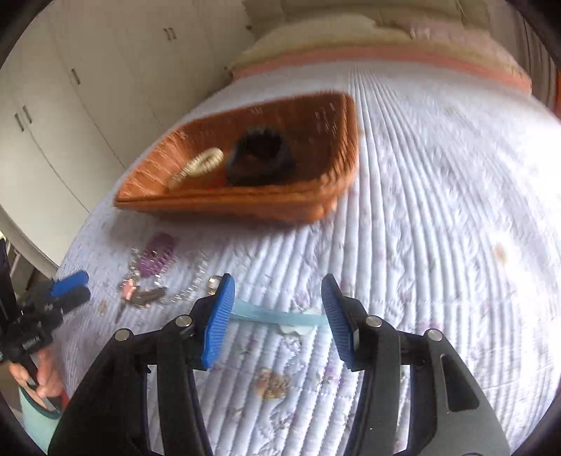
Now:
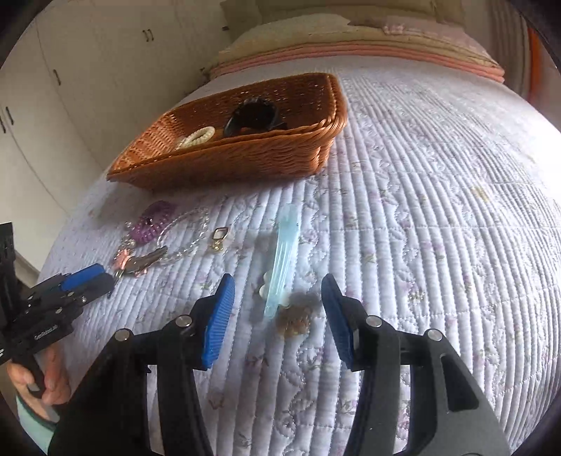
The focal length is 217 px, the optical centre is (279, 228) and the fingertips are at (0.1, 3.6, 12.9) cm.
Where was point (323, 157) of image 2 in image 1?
[328, 206]
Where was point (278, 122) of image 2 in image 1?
[285, 155]
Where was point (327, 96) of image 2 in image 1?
[339, 130]
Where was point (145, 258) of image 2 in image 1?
[148, 295]
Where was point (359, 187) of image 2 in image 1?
[365, 245]
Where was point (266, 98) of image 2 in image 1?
[274, 127]
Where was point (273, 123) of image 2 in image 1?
[280, 156]
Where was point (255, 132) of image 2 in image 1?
[260, 169]
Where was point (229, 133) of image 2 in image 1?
[234, 165]
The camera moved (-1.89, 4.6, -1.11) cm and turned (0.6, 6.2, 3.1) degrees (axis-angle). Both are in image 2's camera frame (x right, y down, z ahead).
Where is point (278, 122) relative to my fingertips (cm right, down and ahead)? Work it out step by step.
In image 1: (285, 155)
Lens distortion: too large to triangulate
Depth ≈ 20.6 cm
Right of the camera ≈ -0.2 cm
Down from the camera ≈ -10.9 cm
Offset = (right, down, depth) − fingertips = (-0.2, -10.9, 20.6) − (0.1, 3.6, 12.9) = (-0.3, -14.5, 7.7) cm
If I closed now, would that point be between the fingertips? no
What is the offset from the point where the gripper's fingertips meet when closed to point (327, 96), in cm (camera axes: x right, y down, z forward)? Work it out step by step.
In image 1: (339, 130)
Lens distortion: too large to triangulate
Depth ≈ 19.0 cm
Right of the camera ≈ 4.9 cm
Down from the camera ≈ -13.5 cm
Offset = (right, down, depth) − fingertips = (4.9, -13.5, 19.0) − (0.1, 3.6, 12.9) = (4.8, -17.1, 6.1) cm
If I closed now, would that point be between the fingertips? no
